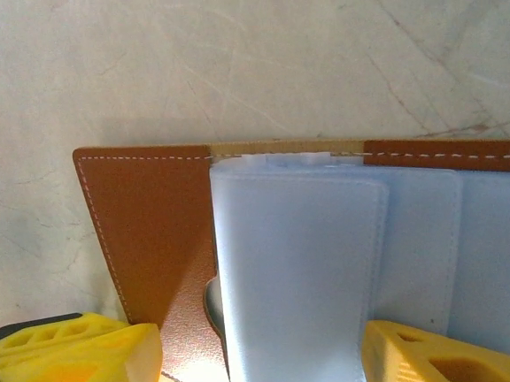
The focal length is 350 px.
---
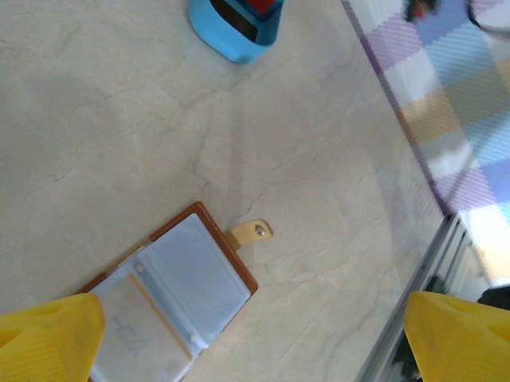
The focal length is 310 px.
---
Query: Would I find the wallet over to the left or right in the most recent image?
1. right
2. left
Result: 2
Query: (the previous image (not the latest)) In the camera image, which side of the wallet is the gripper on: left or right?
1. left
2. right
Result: 2
